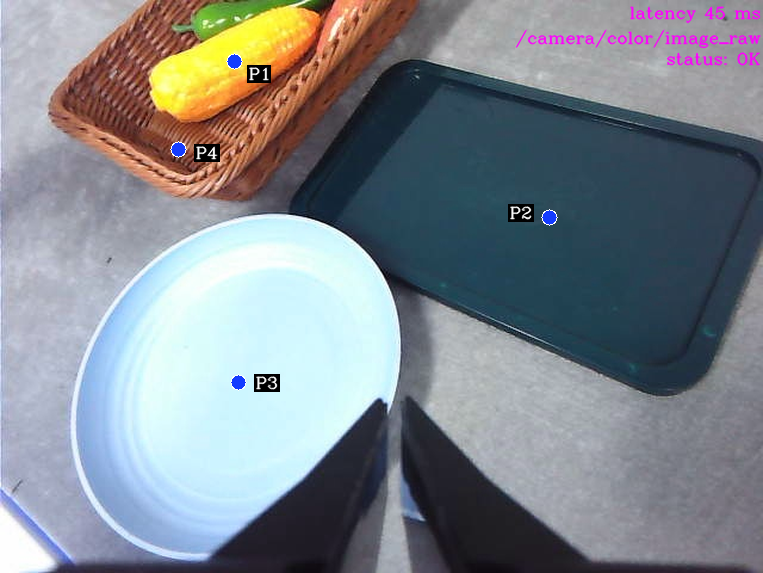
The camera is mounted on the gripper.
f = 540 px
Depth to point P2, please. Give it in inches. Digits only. 12.5
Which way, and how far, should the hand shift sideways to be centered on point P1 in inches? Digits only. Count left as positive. 4.4
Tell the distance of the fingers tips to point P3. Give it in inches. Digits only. 8.7
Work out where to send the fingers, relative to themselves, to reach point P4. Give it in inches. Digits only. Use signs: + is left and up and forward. (6.3, 0.8, 12.3)
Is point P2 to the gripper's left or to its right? right
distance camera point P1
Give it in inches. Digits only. 15.3
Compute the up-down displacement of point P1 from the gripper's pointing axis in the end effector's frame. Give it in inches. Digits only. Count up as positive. 3.2
